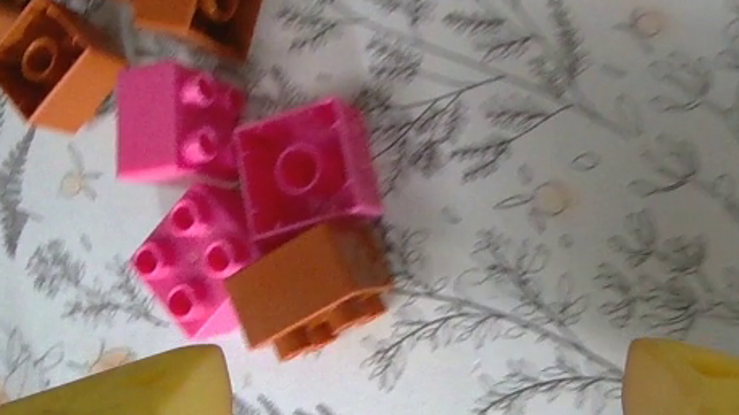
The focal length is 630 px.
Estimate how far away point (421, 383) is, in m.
0.170
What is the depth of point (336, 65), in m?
0.195
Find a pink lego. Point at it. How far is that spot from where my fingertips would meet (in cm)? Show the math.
Where the fingertips would meet: at (427, 373), depth ≈ 9.3 cm
Pink lego: at (176, 110), depth ≈ 17.2 cm
Forward = object depth − fingertip depth = 17.2 − 9.3 = 7.9 cm
Right of the fingertips ≈ -6.7 cm
Down from the fingertips ≈ -4.2 cm
Total distance = √(forward² + right² + down²) = √(7.9² + (-6.7)² + (-4.2)²) = 11.2 cm
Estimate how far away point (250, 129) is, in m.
0.173
